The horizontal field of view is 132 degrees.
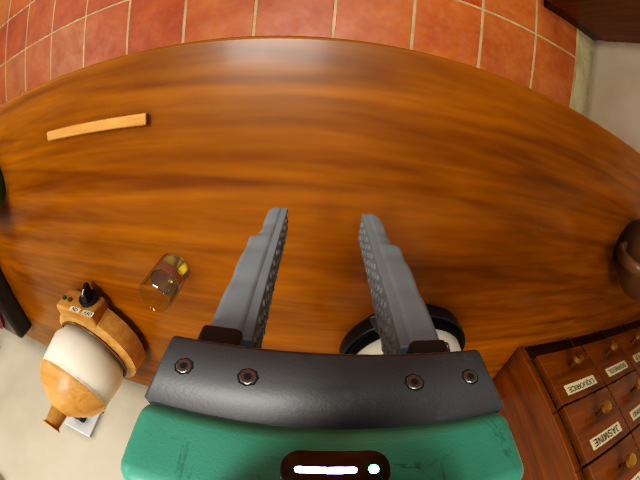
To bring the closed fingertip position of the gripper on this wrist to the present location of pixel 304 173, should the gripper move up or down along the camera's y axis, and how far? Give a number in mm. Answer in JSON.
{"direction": "up", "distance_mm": 50}

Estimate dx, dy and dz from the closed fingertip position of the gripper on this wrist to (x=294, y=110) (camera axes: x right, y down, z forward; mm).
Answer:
(-24, -99, 49)

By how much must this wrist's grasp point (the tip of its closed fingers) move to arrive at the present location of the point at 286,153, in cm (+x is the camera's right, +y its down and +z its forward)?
(-3.2, -6.6, 6.8)

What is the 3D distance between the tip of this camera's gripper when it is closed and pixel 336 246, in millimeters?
117

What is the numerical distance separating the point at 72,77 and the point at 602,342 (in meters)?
0.974

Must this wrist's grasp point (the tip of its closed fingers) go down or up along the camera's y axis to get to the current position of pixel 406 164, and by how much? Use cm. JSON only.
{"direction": "up", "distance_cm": 5.9}

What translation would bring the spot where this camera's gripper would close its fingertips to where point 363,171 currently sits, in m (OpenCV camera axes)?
(0.037, -0.052, 0.075)

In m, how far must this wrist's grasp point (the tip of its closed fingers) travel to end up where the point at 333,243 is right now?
0.115

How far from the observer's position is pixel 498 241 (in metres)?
0.277

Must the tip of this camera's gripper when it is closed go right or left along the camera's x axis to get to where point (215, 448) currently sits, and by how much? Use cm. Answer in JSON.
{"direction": "left", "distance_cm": 2.1}

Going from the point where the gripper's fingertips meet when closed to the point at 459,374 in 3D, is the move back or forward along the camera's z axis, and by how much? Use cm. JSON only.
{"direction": "back", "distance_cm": 11.2}

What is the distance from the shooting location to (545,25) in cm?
70.0

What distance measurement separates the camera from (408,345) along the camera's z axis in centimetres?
7.8

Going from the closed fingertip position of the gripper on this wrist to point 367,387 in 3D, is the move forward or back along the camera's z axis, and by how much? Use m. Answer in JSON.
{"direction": "back", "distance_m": 0.114}

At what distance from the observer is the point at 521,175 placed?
23.6 centimetres

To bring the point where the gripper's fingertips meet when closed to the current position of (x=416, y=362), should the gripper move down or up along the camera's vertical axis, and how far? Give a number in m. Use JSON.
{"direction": "down", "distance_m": 0.040}

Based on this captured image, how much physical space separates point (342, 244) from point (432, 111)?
0.512 feet

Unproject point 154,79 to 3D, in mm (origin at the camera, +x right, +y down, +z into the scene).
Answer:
(-154, -149, 196)

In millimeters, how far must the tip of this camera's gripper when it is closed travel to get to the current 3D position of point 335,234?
109

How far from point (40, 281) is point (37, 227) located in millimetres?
146
